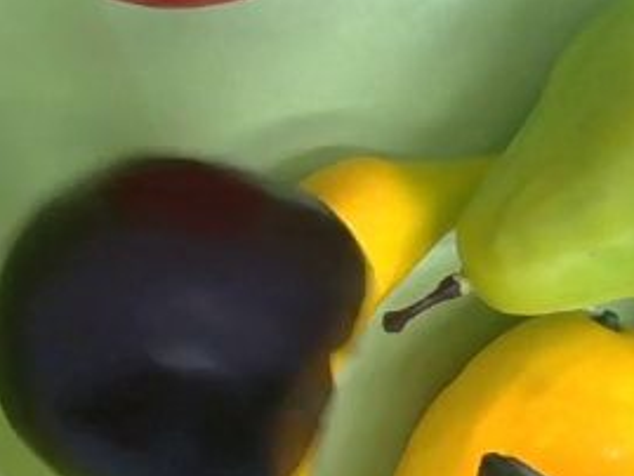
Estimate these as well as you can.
What's the distance to the spot at [161, 206] from the camera position?
Answer:
16.4 cm
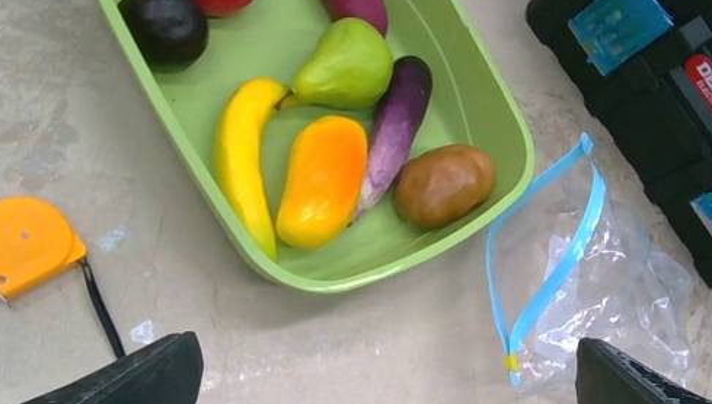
What's the distance to the spot at [389, 324] from the camera position?
Answer:
50.9 cm
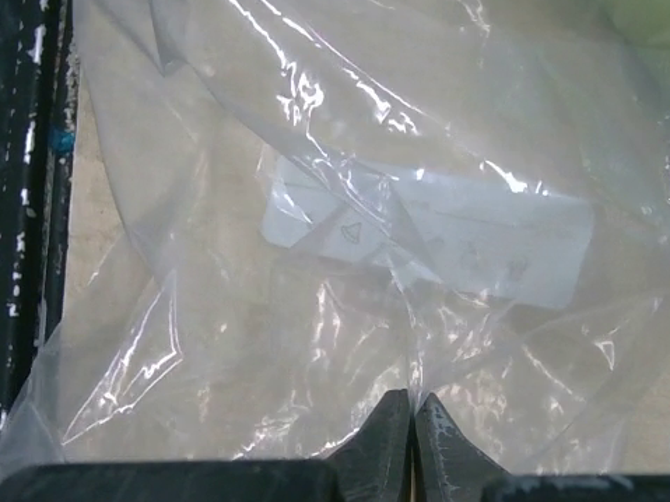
What's the distance to the spot at [659, 16] from the camera position?
Answer:
20.3 cm
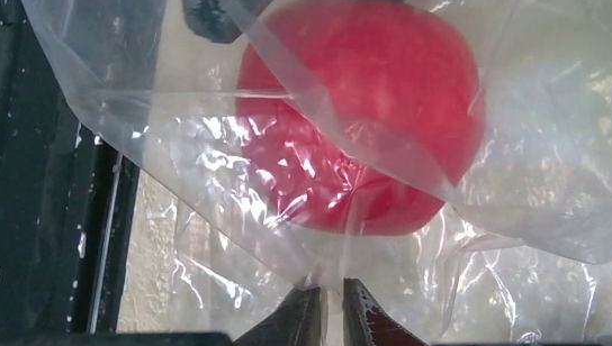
What's the distance to the spot at [610, 282] from the camera position?
Answer:
17.9 cm
